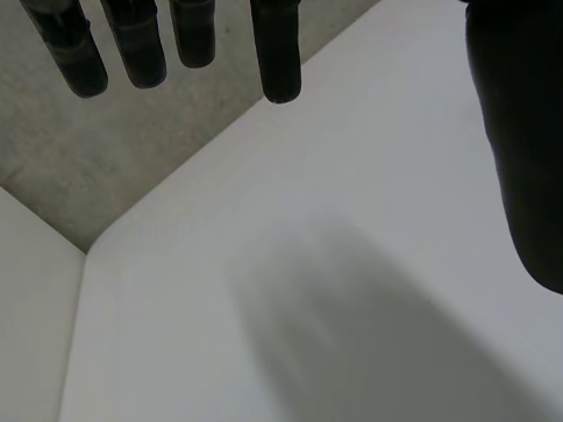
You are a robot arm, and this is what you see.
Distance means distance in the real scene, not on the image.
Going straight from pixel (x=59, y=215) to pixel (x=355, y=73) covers 17in.
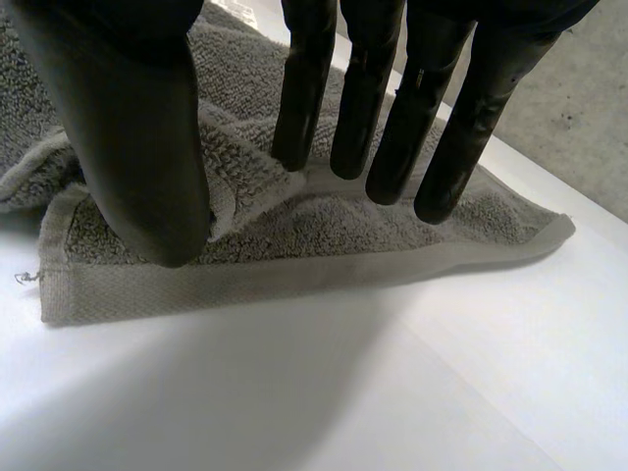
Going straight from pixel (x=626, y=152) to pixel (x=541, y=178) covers 4in.
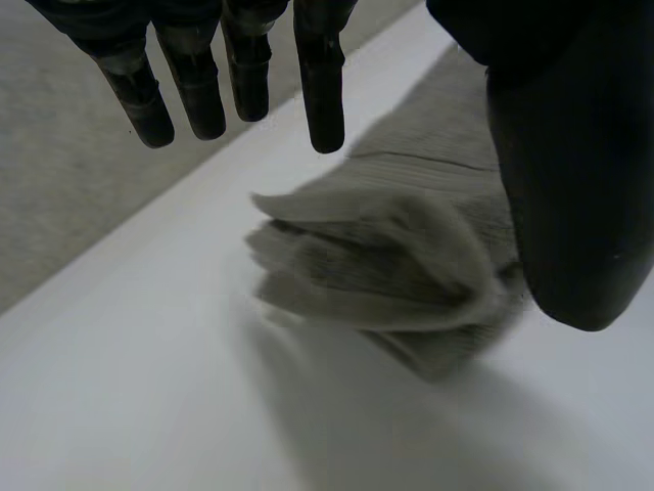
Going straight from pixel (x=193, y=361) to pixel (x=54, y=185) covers 17in.
